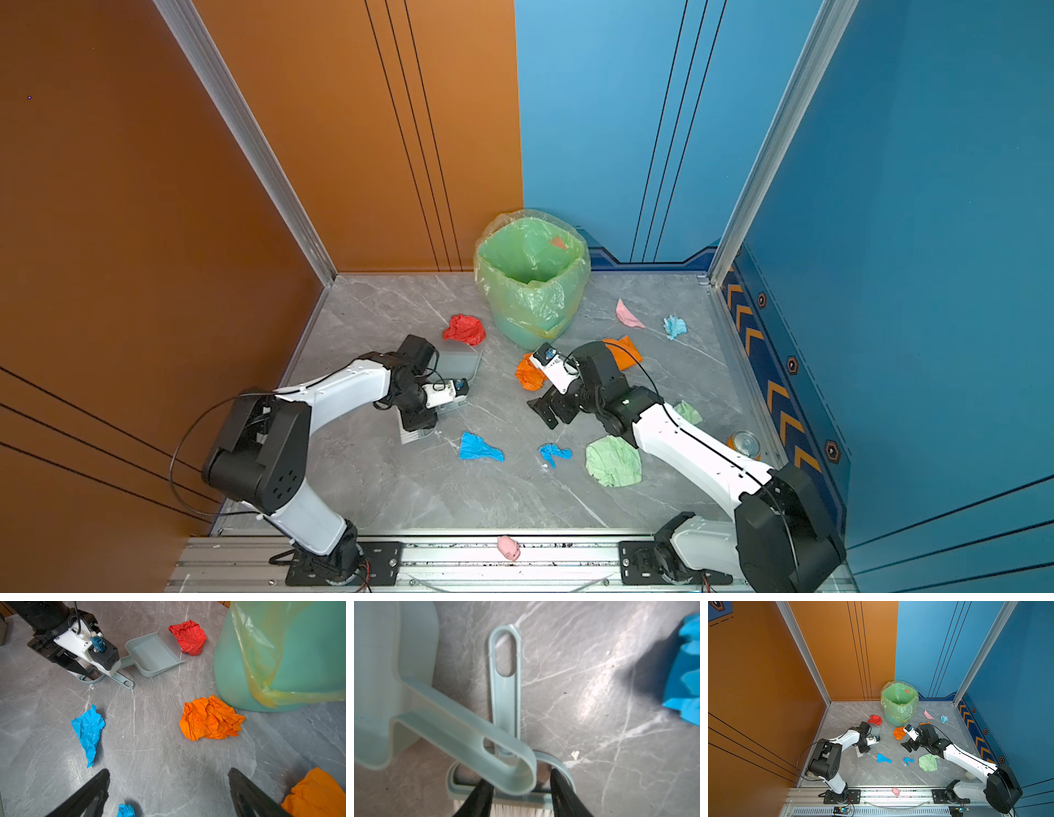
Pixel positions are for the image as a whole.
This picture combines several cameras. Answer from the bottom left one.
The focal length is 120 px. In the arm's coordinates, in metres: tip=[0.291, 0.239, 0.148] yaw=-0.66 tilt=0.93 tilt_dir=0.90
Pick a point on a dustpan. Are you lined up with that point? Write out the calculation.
Dustpan: pixel (153, 655)
Spot straight below the gripper: (165, 771)
Gap right in the picture ≈ -0.035 m
Gap up in the picture ≈ 0.263 m
Picture right, in the arm's axes = (cos(yaw), sin(yaw)) = (cos(-0.66), sin(-0.66)) = (0.790, -0.613)
Picture up, in the arm's axes = (-sin(yaw), cos(yaw)) = (0.613, 0.790)
Move = gap right · picture right + gap up · picture up = -0.035 · (0.790, -0.613) + 0.263 · (0.613, 0.790) = (0.134, 0.229) m
Target = tip + move = (0.291, 0.239) + (0.134, 0.229) = (0.425, 0.468) m
Distance to move = √(0.134² + 0.229²) = 0.265 m
Lined up (within 0.02 m)? 0.265 ≥ 0.02, so no
